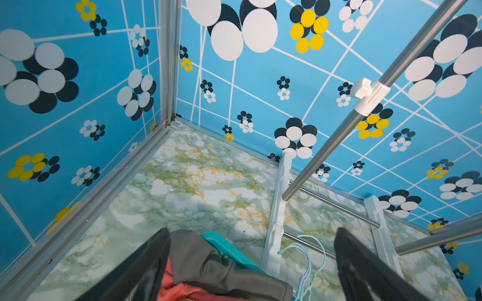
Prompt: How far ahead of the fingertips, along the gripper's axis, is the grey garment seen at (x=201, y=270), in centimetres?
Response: 9.8

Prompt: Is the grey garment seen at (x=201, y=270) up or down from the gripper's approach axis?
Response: down

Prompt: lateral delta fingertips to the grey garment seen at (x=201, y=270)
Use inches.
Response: 3.1 left

